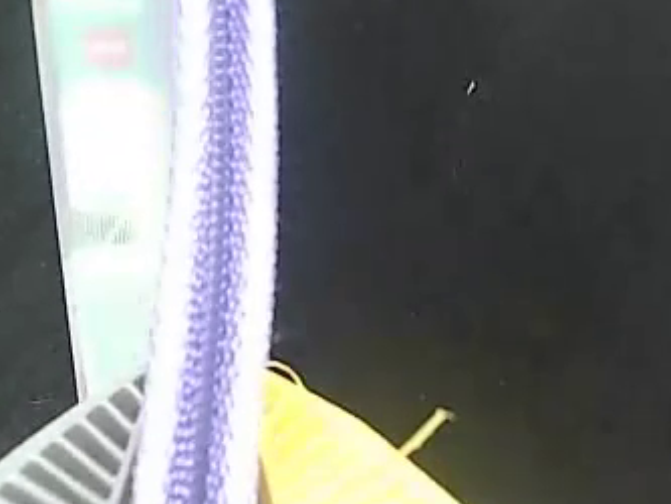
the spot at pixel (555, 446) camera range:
302mm
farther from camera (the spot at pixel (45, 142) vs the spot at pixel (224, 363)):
the spot at pixel (45, 142)
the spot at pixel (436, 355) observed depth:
289mm
